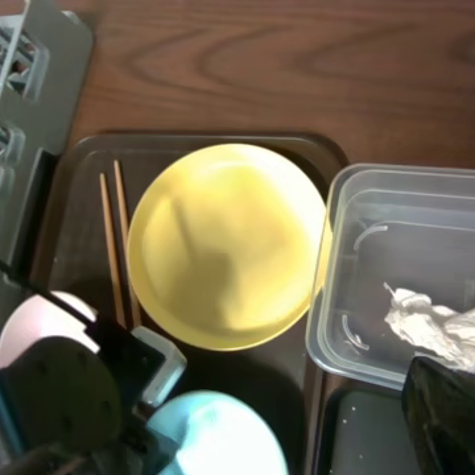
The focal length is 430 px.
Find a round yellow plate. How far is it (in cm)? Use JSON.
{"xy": [230, 213], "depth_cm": 40.3}
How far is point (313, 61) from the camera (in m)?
0.412
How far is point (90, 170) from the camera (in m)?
0.472
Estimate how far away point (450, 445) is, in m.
0.080
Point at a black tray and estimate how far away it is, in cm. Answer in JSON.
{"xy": [276, 384], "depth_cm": 35.5}
